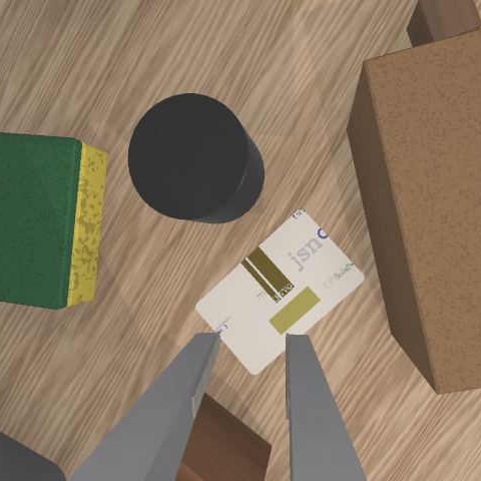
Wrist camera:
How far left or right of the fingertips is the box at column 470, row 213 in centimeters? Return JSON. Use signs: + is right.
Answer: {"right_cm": 7.2}
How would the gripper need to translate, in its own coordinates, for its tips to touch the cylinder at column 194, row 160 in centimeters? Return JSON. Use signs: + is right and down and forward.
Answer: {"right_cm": -2.9, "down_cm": -6.2, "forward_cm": 4.6}
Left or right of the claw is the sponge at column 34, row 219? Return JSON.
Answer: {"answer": "left"}
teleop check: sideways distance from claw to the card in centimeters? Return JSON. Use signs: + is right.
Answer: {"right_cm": 0.8}
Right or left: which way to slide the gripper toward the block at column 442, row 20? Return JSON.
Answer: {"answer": "right"}
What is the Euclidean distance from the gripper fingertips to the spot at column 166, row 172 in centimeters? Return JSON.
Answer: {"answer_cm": 8.5}
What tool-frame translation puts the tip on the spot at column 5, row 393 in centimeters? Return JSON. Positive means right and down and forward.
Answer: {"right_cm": -16.8, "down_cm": 8.1, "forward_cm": 7.3}
